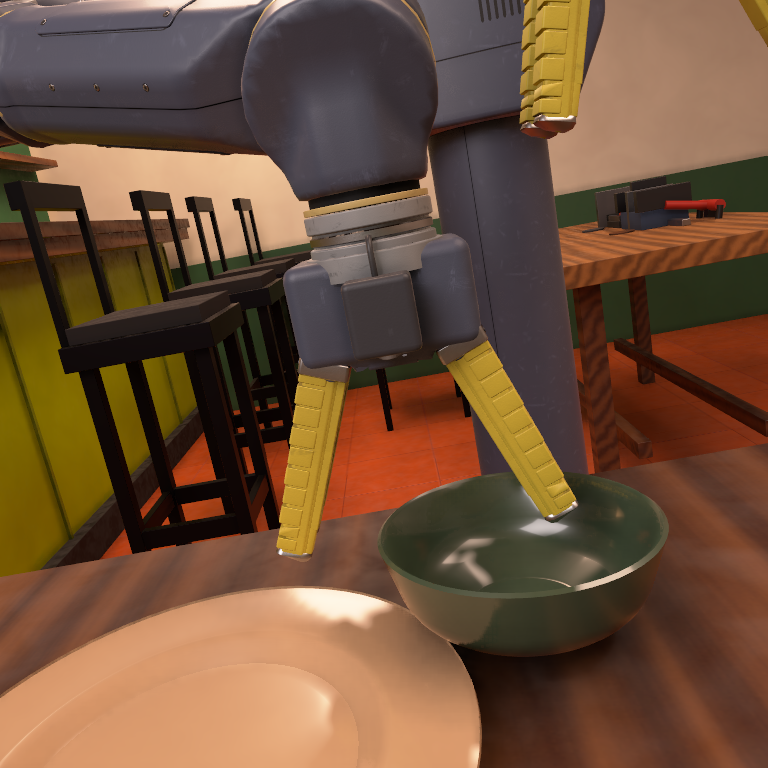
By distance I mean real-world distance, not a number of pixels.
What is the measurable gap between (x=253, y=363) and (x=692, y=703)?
3.21m

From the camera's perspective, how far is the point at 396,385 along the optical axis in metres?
4.13

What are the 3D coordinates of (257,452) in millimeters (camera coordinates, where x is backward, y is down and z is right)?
(-1994, 195, -361)

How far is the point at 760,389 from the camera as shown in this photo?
9.521ft

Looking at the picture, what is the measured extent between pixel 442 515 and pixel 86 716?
8.48 inches

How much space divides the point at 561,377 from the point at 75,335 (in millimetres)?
1196

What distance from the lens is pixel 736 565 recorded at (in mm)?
388

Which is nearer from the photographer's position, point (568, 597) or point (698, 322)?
point (568, 597)

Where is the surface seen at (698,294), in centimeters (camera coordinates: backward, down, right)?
(-411.3, -52.6, 184.9)

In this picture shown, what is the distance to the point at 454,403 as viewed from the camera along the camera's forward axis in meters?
3.54

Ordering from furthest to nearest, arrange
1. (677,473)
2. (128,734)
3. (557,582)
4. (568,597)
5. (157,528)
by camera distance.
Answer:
(157,528)
(677,473)
(557,582)
(128,734)
(568,597)

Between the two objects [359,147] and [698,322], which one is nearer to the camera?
[359,147]

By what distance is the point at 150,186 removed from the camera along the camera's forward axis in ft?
13.16

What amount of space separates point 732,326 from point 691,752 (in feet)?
13.80

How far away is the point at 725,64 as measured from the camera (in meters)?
3.87

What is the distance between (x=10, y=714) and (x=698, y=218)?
249.9cm

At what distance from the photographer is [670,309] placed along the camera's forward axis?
413.3 centimetres

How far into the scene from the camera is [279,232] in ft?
13.37

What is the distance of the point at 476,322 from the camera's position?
335 millimetres

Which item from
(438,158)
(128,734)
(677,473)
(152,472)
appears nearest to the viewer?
(128,734)

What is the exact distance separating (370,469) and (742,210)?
2752 millimetres

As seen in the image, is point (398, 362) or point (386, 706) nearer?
point (386, 706)

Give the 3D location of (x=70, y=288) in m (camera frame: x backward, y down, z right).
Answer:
(-2.727, -0.372, -1.222)
